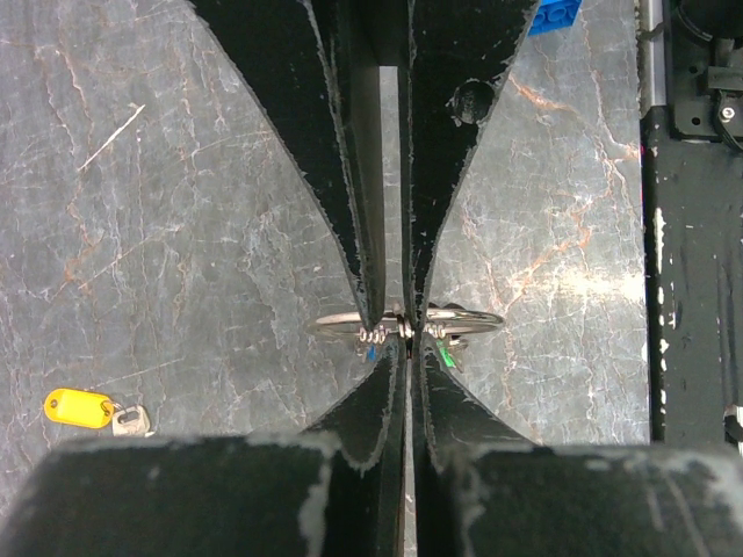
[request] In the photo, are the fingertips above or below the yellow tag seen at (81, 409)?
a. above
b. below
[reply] a
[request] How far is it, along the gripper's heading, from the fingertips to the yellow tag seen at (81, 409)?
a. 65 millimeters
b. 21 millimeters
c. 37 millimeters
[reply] a
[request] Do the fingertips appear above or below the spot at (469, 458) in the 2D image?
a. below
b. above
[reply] b
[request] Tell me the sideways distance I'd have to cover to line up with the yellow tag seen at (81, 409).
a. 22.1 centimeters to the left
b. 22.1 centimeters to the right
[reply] a
